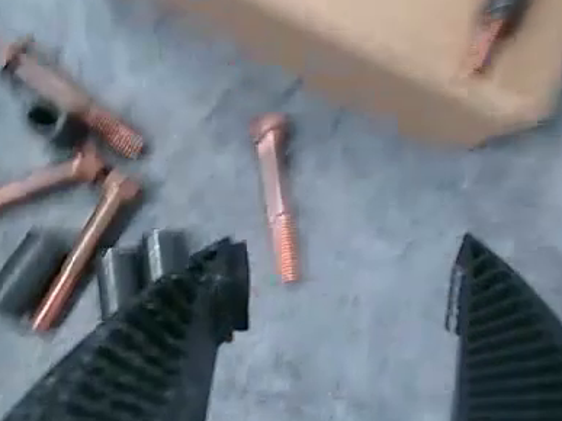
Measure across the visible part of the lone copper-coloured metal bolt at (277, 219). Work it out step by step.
True size ≈ 7.1 cm
Opposite edges: (269, 113), (283, 281)
Size in pixels = √((283 - 269)² + (281 - 113)²) = 169 px
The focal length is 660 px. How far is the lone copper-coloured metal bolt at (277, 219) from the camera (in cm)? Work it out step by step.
Distance from the camera = focal length · true size / size in pixels = 660 · 7.1 / 169 = 27.7 cm
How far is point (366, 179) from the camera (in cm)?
28.9
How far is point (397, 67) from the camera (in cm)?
23.2
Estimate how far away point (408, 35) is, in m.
0.30
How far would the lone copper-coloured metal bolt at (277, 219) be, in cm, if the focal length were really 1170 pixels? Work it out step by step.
Distance from the camera = focal length · true size / size in pixels = 1170 · 7.1 / 169 = 49.2 cm
